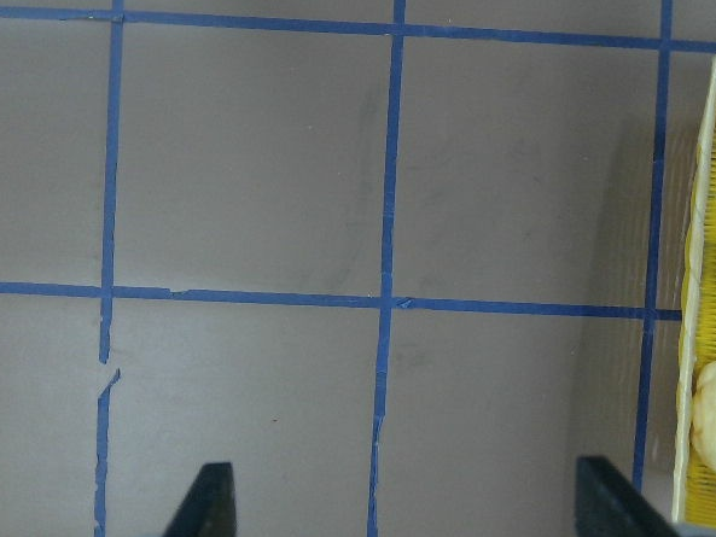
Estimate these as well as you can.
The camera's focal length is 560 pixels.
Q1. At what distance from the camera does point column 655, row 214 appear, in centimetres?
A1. approximately 49.2 cm

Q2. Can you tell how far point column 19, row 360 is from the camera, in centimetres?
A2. approximately 49.2 cm

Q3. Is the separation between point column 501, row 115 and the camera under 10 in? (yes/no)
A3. no

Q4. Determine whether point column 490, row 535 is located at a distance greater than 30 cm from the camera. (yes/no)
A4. yes

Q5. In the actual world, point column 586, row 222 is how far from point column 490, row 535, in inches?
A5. approximately 11.6 in

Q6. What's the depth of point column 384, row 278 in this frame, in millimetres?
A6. approximately 492 mm

